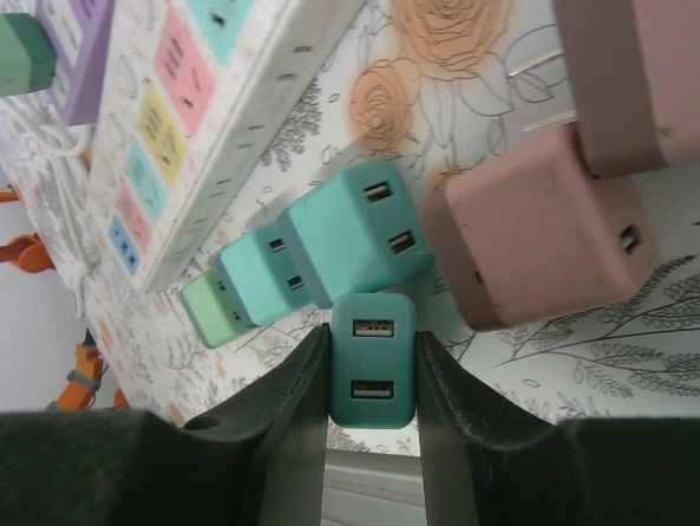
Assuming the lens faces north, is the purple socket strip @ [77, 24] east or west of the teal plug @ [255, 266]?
west
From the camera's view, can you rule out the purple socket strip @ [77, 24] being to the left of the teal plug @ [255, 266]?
no
